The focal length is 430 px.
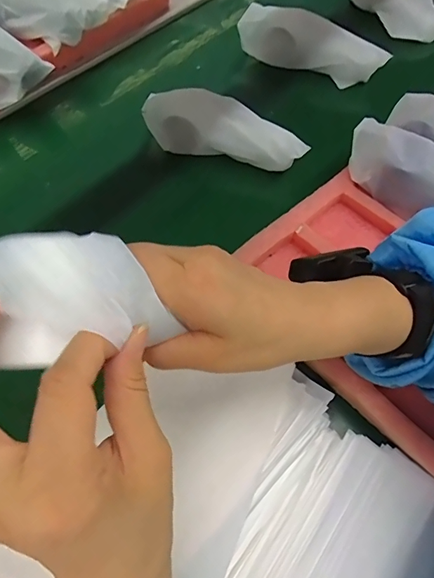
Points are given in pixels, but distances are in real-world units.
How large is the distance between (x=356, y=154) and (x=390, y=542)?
1.187 feet

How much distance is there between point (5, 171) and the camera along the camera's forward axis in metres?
0.520

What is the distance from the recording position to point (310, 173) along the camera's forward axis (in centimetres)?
63.0

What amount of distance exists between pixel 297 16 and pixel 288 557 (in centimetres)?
61.7

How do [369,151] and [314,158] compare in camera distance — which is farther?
[314,158]

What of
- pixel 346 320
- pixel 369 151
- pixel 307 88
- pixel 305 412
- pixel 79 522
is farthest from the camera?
pixel 307 88

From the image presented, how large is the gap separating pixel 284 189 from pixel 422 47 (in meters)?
0.337

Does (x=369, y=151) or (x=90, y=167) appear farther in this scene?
(x=90, y=167)

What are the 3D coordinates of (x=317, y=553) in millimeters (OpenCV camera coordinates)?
(77, 204, 335)

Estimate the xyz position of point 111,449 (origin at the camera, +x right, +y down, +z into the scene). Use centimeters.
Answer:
(-4.5, 6.8, 18.4)

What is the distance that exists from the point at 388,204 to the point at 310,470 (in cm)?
28.5

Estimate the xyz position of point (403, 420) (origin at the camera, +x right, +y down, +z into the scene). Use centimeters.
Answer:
(15.2, 10.8, 35.5)

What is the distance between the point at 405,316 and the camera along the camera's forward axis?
0.300 meters

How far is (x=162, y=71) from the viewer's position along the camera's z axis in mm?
612

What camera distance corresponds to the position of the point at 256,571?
0.322 meters

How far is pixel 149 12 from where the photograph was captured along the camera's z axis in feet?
2.181

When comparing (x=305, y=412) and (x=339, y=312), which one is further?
(x=305, y=412)

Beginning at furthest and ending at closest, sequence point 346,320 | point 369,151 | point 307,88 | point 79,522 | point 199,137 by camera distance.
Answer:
point 307,88 > point 199,137 > point 369,151 > point 346,320 > point 79,522

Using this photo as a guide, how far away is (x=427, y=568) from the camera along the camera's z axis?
330 millimetres

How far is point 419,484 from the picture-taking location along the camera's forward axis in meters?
0.351

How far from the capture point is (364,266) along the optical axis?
0.334 meters

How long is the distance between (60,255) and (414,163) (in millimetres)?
383
